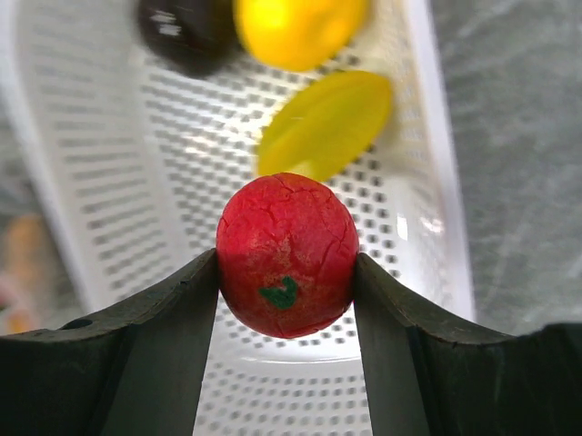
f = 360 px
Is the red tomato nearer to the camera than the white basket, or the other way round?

The red tomato.

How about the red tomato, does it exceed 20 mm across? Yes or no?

Yes.

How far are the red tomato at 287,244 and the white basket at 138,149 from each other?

204 mm.

